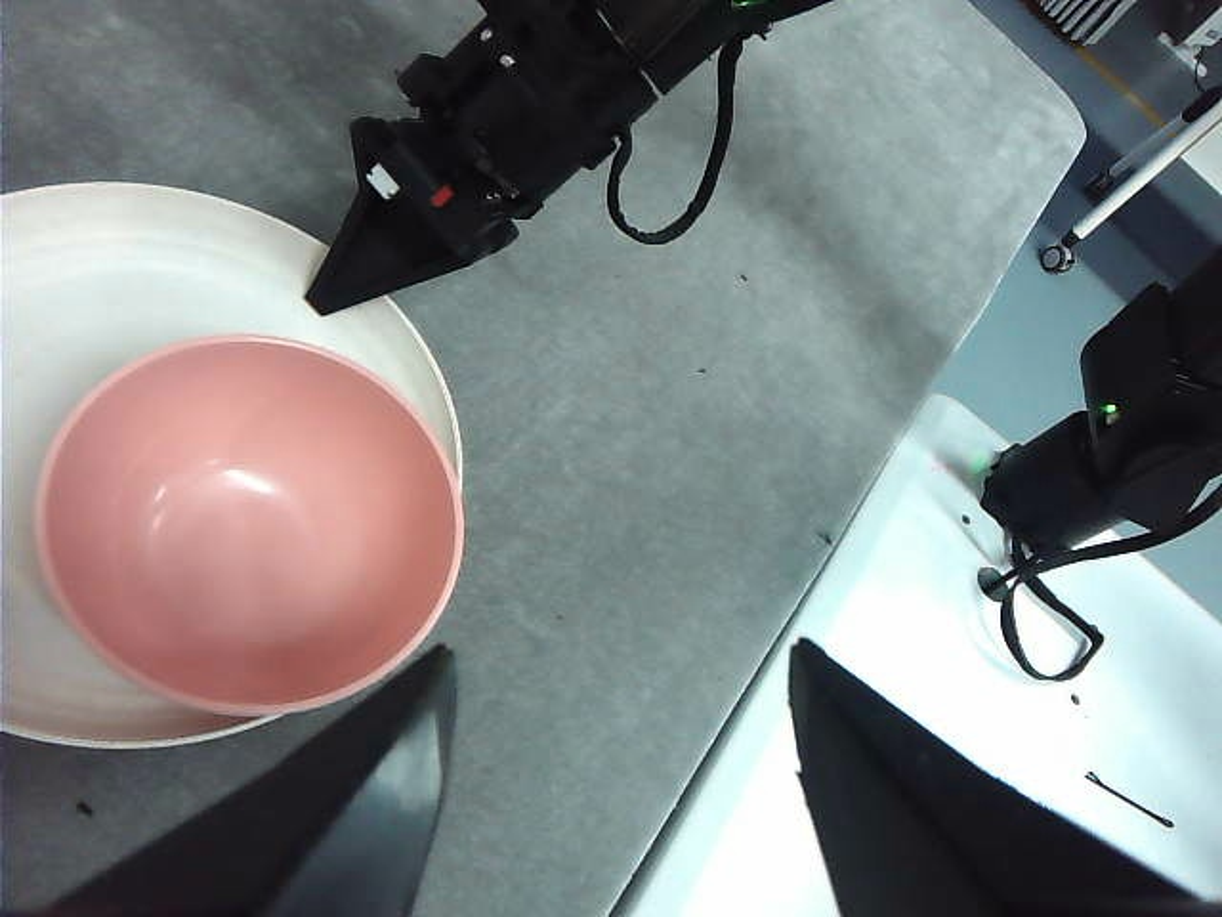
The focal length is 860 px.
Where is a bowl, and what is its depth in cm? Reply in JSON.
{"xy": [249, 524], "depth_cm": 30.3}
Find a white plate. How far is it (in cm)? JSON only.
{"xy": [121, 272], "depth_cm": 31.5}
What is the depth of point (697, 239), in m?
0.500
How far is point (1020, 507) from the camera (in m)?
0.469
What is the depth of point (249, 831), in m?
0.076
